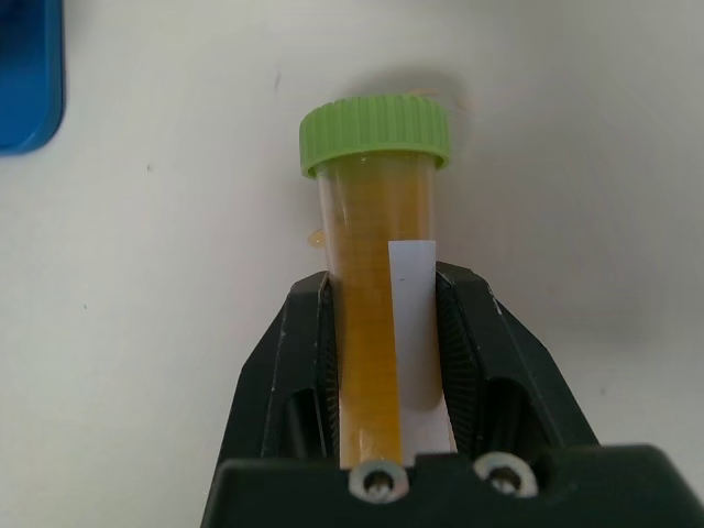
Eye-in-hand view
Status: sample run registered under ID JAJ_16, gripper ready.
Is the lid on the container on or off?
It's on.
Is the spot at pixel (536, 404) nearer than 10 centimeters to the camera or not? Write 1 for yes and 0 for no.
1
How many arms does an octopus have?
Eight arms
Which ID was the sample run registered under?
The sample run was registered under ID JAJ_16.
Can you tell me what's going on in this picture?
A black gripper is holding a clear tube of yellow-orange contents with a green ribbed cap and a white label, above a whitish surface with part of a blue object in the corner.
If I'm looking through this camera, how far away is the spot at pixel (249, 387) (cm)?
6.6
